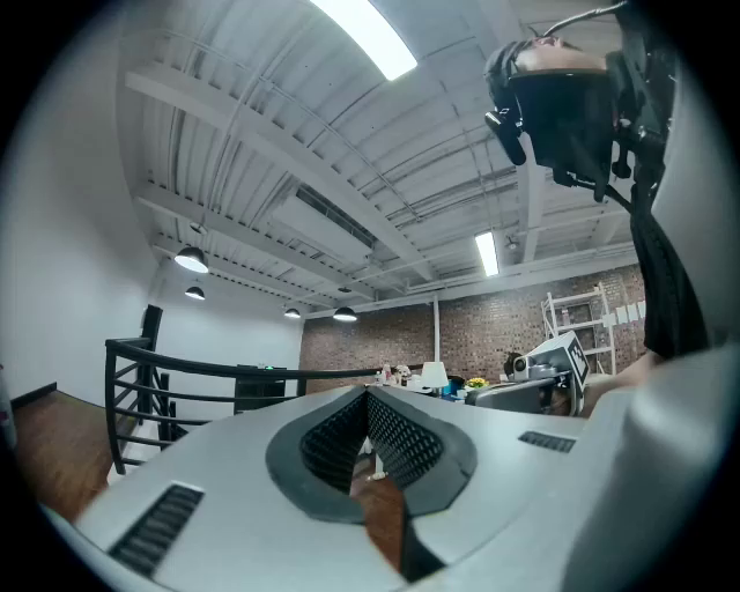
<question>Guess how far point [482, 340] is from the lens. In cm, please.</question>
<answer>Approximately 321.4 cm</answer>
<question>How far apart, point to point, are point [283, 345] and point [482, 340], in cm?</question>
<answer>Approximately 654.2 cm</answer>
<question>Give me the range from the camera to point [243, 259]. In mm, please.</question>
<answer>Approximately 3728 mm</answer>
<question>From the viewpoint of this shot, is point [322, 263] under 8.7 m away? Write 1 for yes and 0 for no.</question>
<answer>1</answer>
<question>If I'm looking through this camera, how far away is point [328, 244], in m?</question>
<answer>Approximately 2.652 m</answer>
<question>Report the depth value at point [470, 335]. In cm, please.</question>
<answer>Approximately 342.0 cm</answer>
